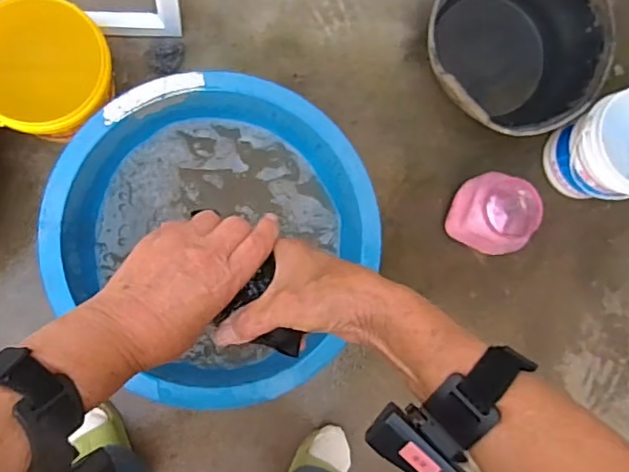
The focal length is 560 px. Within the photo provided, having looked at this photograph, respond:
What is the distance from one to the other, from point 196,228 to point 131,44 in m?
0.845

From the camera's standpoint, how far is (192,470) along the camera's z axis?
1.066 m

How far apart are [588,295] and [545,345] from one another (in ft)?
0.487

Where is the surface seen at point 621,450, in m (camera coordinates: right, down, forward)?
(0.160, 0.112, 0.305)

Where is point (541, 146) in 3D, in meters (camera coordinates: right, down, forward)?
(0.502, -0.199, 1.276)

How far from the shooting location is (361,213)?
3.341 feet

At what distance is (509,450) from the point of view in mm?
317

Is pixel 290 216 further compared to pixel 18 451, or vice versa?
pixel 290 216

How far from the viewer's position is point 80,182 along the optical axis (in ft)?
3.063

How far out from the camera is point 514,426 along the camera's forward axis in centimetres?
31.8

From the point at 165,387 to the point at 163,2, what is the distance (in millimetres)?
678

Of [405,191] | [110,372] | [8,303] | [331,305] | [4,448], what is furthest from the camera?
[405,191]

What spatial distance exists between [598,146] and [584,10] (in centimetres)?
29.5

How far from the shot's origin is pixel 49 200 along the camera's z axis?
0.897 meters

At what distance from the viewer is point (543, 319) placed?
1.238 metres

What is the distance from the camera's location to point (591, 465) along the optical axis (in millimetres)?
301

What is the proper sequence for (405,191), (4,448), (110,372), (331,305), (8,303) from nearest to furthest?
(4,448) < (110,372) < (331,305) < (8,303) < (405,191)

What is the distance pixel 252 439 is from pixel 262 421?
1.57 inches

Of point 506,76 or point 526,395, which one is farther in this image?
point 506,76

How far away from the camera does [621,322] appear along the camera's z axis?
1255 millimetres

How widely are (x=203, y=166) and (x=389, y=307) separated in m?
0.783

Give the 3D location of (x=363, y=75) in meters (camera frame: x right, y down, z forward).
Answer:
(0.102, -0.335, 1.182)

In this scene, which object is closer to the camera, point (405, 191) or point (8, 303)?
point (8, 303)
